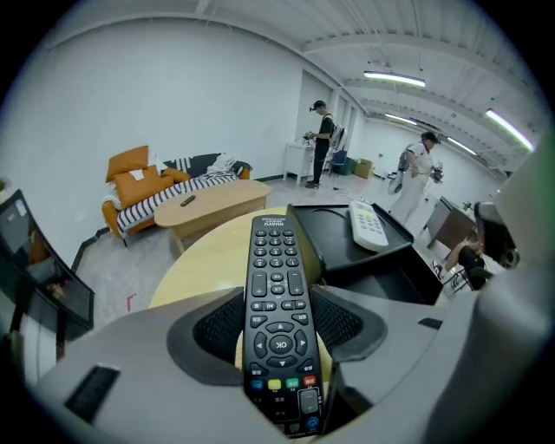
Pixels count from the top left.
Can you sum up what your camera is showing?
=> My gripper is at a black remote control, with a white remote on a black tray nearby and a room with a sofa, tables and people behind.
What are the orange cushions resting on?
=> The sofa
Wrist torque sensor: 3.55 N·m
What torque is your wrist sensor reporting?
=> 3.55 N·m
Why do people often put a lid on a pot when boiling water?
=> A lid keeps the heat in, so the water boils sooner.
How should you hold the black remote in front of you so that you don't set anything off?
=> Grip it gently by its sides and keep pressure off the buttons.
In terms of depth, which comes first from the camera: the white remote at <368, 227> or the black container at <346, 255>? Answer in a sentence.
=> The black container is closer to the camera.
